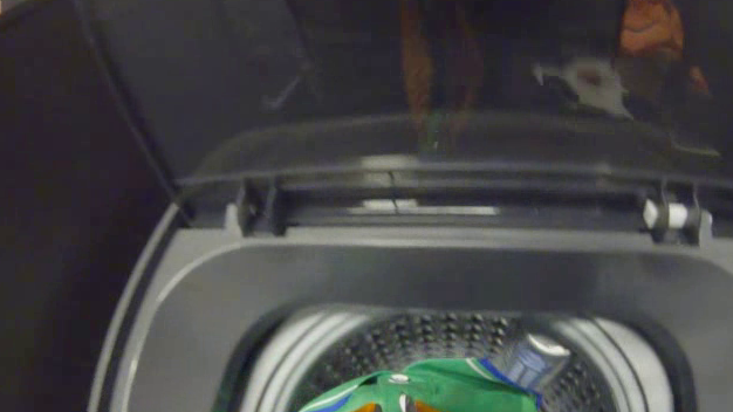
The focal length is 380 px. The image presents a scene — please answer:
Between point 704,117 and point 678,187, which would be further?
point 678,187

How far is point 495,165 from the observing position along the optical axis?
18.4cm

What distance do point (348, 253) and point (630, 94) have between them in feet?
0.565

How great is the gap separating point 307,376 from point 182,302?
0.332 ft

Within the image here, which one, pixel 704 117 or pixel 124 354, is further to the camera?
pixel 124 354

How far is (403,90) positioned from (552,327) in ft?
0.602

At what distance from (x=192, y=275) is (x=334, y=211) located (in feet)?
0.322

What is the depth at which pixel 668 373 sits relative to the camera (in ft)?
0.513

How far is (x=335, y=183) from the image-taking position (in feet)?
0.689

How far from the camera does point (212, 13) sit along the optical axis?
145mm

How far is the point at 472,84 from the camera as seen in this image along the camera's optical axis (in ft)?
0.542

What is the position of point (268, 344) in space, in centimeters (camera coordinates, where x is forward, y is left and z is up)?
(24.5, 7.2, -11.0)

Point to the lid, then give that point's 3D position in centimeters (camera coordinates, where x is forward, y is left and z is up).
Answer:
(437, 20), at (14.3, -2.8, 9.4)

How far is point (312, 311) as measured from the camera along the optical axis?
25.2cm

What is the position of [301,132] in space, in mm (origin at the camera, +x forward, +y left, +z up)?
(199, 35, 46)

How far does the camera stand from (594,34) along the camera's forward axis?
5.00 inches

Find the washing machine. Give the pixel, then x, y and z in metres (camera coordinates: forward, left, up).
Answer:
[449, 272], at (0.188, -0.042, -0.039)

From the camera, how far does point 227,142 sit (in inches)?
8.27
